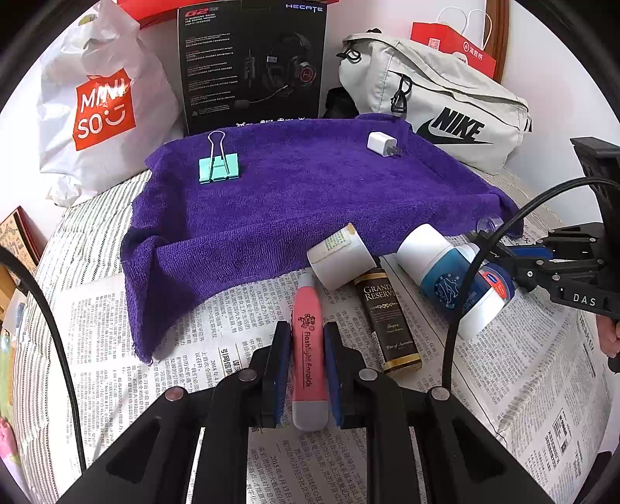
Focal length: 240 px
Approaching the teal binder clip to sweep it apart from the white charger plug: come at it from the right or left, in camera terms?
right

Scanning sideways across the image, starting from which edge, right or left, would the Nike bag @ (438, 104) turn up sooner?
right

